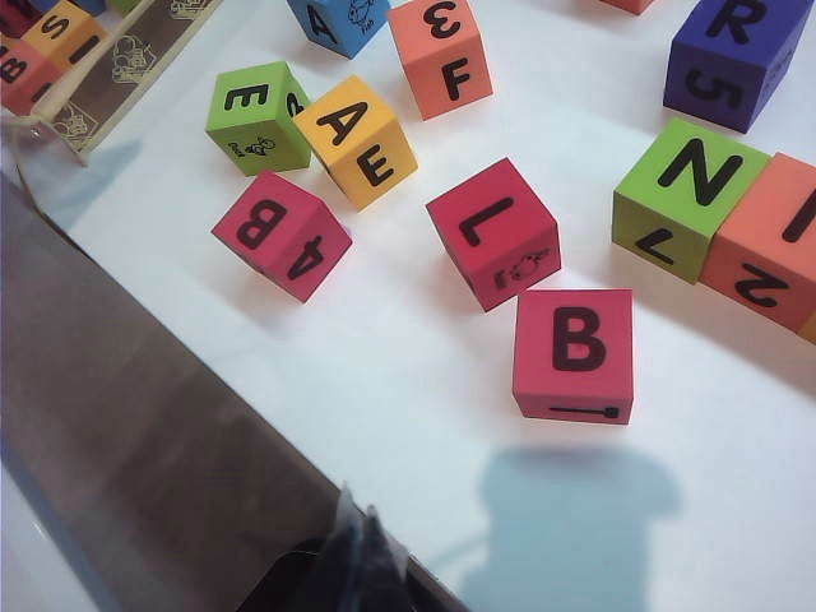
In the camera's view, should the gripper head right or left to get from the purple block at 735,45 to the red block at 574,334?
1. left 2. right
1
Should a centred tool travel towards or away from the left side of the frame to grab the green block at 686,184?
1. away from 2. towards
1
Which side of the purple block at 735,45 would I tap, right or left as seen in the image, to move it farther from the red block at 574,334?
1. left 2. right
1
